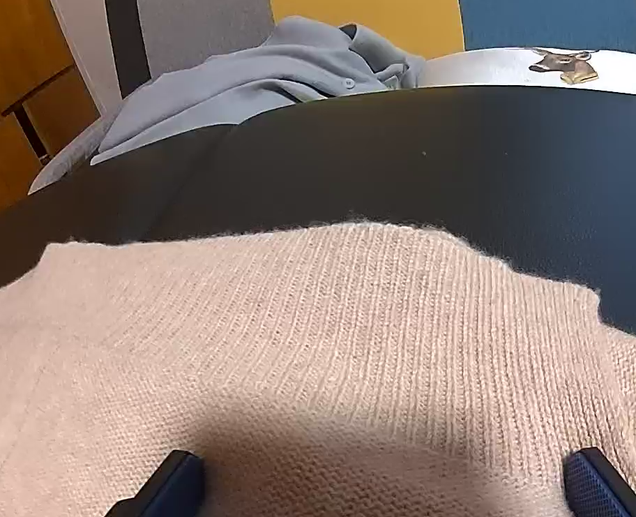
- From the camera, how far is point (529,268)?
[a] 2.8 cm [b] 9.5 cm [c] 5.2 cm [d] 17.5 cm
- [d]
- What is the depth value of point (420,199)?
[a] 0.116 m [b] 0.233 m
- [b]
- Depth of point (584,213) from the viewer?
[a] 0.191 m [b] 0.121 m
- [a]
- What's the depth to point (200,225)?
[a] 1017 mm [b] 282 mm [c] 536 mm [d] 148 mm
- [b]
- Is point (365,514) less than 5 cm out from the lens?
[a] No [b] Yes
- [a]
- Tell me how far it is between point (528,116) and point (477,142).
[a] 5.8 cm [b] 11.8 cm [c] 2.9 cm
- [a]
